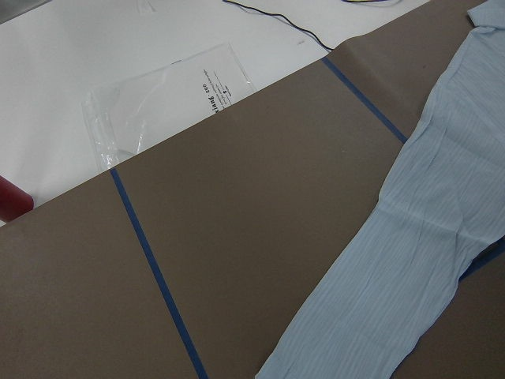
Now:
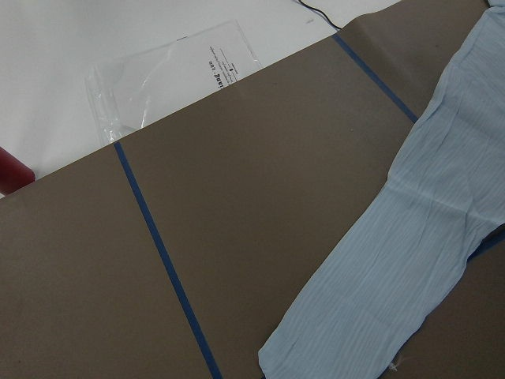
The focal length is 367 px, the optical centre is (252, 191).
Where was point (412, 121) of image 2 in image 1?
[401, 141]
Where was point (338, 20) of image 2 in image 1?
[329, 41]
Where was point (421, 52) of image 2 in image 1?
[409, 73]
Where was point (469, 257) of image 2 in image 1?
[460, 277]
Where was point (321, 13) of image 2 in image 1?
[312, 35]
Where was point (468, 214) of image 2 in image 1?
[458, 234]
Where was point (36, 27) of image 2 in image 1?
[34, 53]
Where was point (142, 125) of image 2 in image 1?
[138, 150]
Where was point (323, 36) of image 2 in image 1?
[314, 58]
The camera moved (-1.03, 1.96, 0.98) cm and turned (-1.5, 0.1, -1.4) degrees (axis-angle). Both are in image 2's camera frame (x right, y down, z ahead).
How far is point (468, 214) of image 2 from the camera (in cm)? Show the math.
Same point in image 1: (458, 234)
Lens distortion: small
Corrected for the turn = (458, 234) rotated by (1.5, -0.1, 1.4) degrees = (456, 229)
Disparity in y = 229 - 214 = 15 px
Pixels from centre = 229 - 191 = 38 px
Depth = (focal length * move down - pixels from centre * move ahead) / disparity = (367 * 1.96 - 38 * 0.98) / 15 = (719.32 - 37.24) / 15 = 682.08 / 15 = 45.5 cm
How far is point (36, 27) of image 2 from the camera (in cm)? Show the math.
Same point in image 1: (34, 53)
Lens distortion: small
Corrected for the turn = (34, 53) rotated by (1.5, -0.1, 1.4) degrees = (34, 36)
Disparity in y = 36 - 27 = 9 px, too small to triangulate
Depth by eye ~ 86.7 cm
